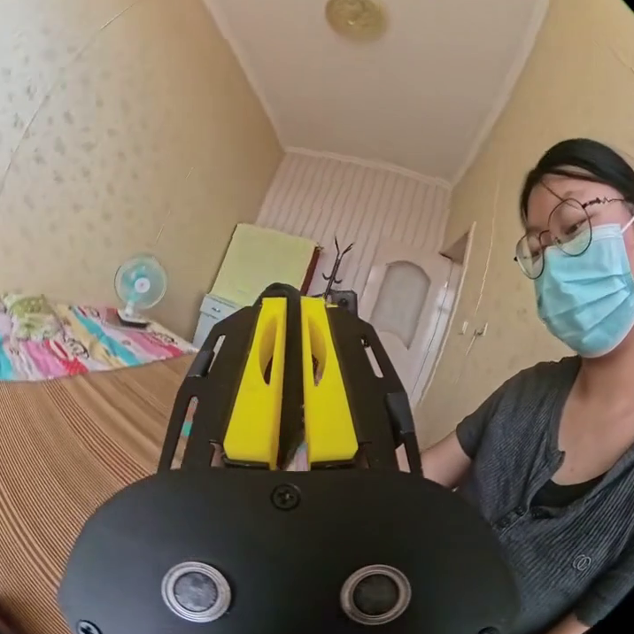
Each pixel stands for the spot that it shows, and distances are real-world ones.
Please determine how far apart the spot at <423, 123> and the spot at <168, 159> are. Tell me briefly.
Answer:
Approximately 8 ft.
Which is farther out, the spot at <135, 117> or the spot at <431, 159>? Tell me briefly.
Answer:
The spot at <431, 159>, I'd say.
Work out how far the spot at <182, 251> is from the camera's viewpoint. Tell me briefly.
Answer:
Estimated at 7 ft.
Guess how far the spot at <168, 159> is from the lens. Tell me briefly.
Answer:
Depth: 5 ft.
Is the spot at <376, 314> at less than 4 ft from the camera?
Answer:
Nope
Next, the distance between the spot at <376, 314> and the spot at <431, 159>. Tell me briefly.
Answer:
7 ft
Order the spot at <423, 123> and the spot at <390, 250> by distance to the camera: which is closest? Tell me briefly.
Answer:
It looks like the spot at <423, 123> is nearer.
